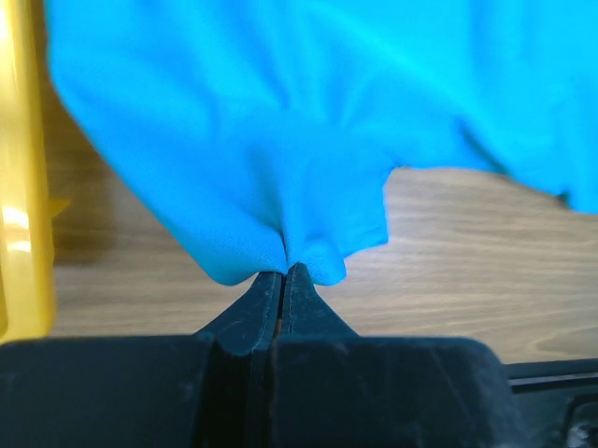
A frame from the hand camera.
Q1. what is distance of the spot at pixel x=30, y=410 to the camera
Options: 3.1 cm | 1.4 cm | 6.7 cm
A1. 3.1 cm

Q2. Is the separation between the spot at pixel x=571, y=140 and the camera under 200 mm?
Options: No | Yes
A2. No

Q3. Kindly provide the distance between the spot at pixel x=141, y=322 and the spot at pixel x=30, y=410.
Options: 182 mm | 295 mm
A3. 182 mm

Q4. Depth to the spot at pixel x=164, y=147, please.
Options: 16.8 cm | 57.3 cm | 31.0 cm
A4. 16.8 cm

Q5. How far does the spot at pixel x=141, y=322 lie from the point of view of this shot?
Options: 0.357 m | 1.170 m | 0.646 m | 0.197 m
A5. 0.197 m

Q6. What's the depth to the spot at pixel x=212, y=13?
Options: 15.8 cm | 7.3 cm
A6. 15.8 cm

